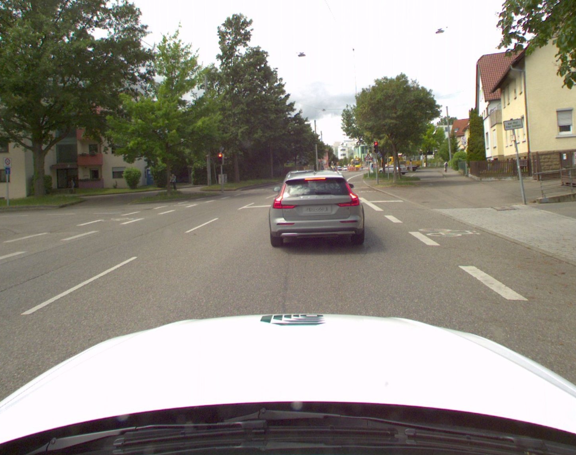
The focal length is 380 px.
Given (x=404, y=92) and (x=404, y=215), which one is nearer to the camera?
(x=404, y=215)

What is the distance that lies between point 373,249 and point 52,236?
947cm

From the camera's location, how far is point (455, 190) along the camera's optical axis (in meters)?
19.9

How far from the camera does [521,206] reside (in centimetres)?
1243

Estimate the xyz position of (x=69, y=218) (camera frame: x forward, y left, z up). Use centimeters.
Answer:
(1660, 942, 44)

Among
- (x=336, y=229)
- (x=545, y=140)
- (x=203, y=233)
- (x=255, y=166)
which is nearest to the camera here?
(x=336, y=229)

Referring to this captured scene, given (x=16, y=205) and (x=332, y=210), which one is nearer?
(x=332, y=210)

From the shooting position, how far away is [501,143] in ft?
106

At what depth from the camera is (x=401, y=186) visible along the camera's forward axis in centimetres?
2515

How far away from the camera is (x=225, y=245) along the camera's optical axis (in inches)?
326

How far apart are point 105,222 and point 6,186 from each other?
2777 centimetres

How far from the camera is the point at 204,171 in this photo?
1771 inches

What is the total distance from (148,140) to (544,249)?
22589 millimetres

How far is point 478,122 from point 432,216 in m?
33.6

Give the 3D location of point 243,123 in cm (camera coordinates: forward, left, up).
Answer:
(3712, 447, 1028)

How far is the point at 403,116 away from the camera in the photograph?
76.7ft

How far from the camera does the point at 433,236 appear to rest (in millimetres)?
8453

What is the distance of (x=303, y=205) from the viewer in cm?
700

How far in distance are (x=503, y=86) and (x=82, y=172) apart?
4232 cm

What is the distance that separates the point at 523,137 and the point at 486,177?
3.72 metres

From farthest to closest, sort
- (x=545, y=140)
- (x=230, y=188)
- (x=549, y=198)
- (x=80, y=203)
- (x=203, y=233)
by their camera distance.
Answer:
1. (x=230, y=188)
2. (x=80, y=203)
3. (x=545, y=140)
4. (x=549, y=198)
5. (x=203, y=233)

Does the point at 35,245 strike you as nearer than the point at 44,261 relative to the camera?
No

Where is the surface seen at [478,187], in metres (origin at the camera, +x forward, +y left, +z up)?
(20.53, -10.23, 2.16)
